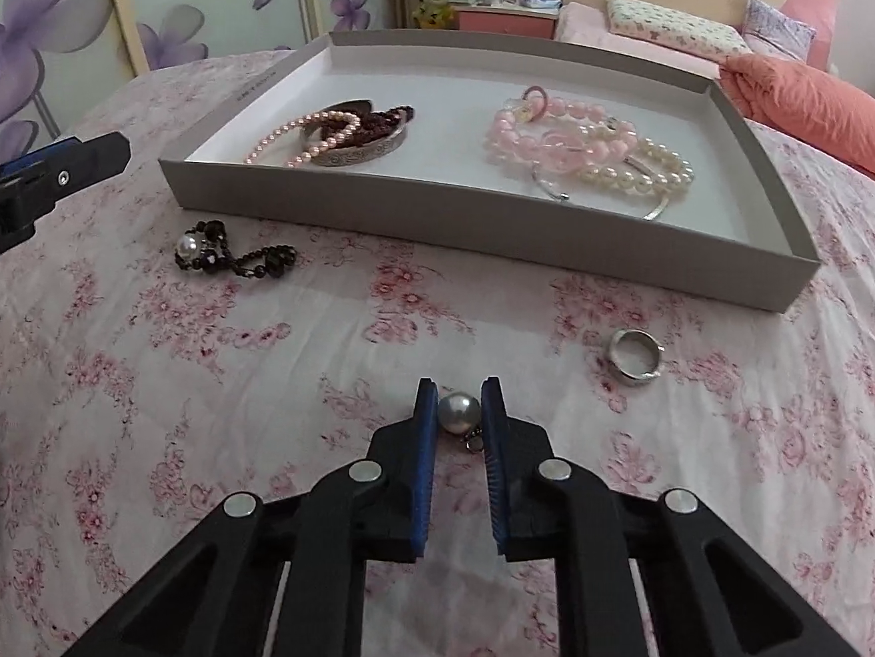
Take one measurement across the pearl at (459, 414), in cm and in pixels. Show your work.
Actual span ≈ 1.3 cm
Edge pixels: (459, 392), (459, 435)
Span in the image = 435 - 392 = 43 px
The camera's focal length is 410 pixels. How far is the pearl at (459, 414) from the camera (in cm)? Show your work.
Distance from the camera = focal length · actual span / span in the image = 410 · 1.3 / 43 = 12.4 cm
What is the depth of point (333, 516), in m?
0.063
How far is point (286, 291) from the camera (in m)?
0.157
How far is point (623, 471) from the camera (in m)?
0.111
